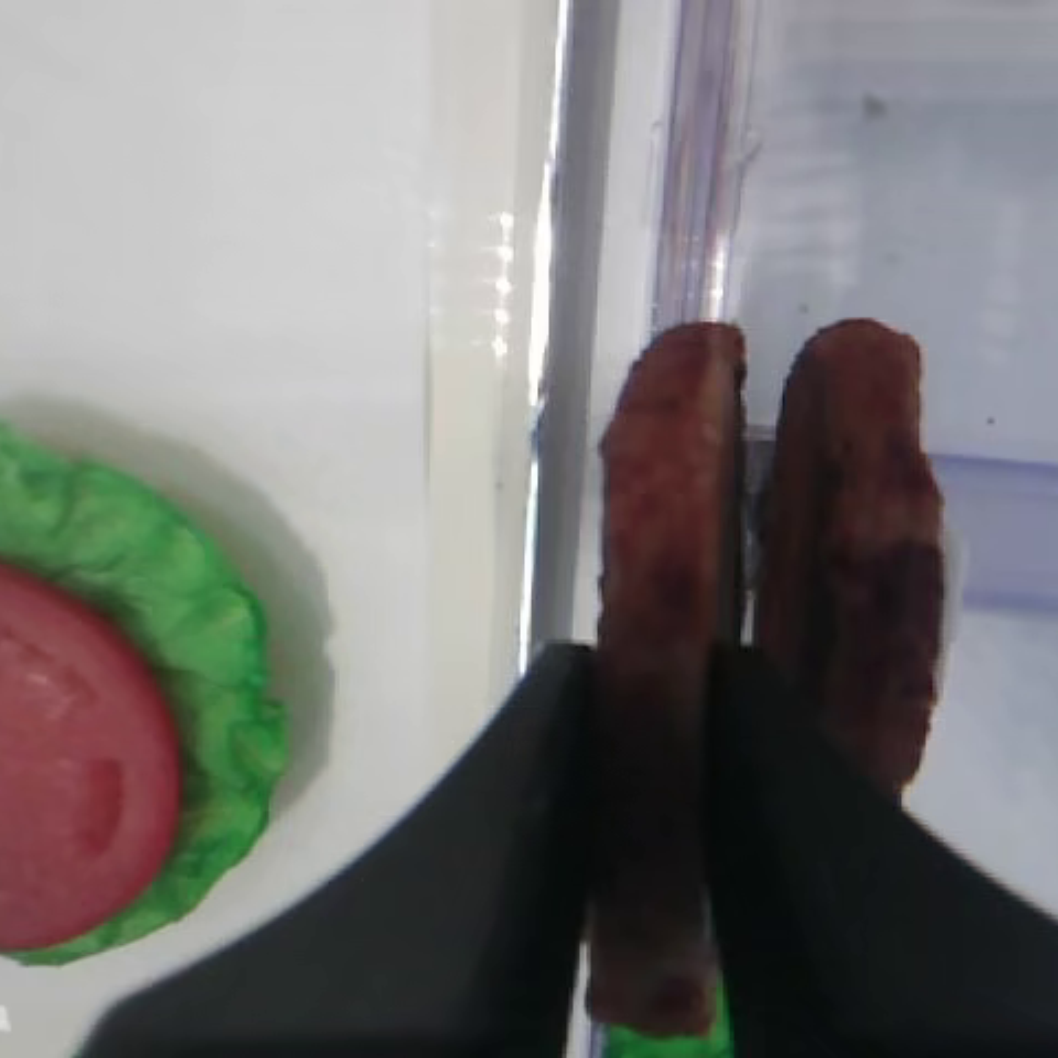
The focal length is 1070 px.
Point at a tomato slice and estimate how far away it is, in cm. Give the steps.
Location: (60, 748)
Edge pixels: (60, 591), (60, 942)
Size in the image = 942 - 591 = 351 px
Actual size ~ 7.4 cm
Depth = focal length * actual size / size in the image = 1070 * 7.4 / 351 = 22.6 cm
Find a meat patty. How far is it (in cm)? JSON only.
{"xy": [673, 441], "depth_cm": 11.3}
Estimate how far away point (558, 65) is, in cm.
20.8
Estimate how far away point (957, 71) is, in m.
0.210
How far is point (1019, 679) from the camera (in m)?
0.244
